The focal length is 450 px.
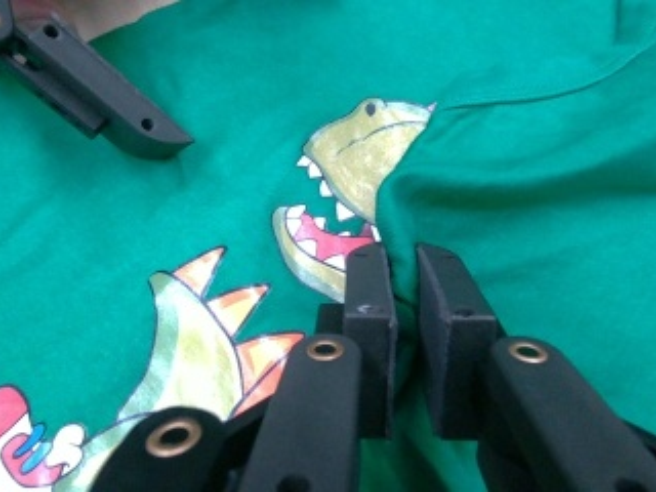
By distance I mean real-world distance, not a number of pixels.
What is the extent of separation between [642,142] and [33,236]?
16.2 centimetres

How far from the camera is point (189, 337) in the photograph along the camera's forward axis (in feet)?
0.37

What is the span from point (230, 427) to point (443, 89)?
124 mm

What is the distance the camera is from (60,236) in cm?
12.7

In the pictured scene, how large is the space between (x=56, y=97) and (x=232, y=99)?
0.166 ft

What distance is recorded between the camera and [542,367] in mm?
62

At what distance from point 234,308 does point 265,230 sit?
0.076ft

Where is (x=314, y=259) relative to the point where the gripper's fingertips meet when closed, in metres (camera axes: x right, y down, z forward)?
(-0.019, -0.003, 0.008)

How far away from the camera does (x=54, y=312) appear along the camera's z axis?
0.12 metres

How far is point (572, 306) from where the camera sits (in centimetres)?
9.2

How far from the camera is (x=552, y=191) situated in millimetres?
104

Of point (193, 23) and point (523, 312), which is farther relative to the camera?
point (193, 23)

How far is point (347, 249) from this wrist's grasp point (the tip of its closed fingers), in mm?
14

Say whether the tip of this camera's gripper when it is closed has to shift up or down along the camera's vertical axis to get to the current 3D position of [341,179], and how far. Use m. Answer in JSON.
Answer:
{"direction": "up", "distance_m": 0.026}

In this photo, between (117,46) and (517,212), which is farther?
(117,46)

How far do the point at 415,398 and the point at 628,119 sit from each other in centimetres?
9.1

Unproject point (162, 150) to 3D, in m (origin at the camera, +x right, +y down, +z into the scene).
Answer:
(-0.046, -0.027, 0.128)

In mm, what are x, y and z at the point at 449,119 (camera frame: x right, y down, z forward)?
(34, -35, 122)

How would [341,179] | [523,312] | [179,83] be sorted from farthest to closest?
[179,83] > [341,179] > [523,312]

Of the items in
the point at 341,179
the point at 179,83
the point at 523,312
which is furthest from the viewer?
the point at 179,83

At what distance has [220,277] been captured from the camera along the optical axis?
118 millimetres

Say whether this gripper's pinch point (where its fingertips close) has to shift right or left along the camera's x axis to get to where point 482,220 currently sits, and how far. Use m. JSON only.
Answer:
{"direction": "right", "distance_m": 0.022}

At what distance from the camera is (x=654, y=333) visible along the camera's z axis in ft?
0.29

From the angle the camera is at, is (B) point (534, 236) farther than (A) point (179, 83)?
No

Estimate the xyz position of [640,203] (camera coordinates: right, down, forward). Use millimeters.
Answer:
(77, -10, 105)

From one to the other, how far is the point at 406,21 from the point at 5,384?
0.16 meters

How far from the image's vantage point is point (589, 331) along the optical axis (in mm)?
90
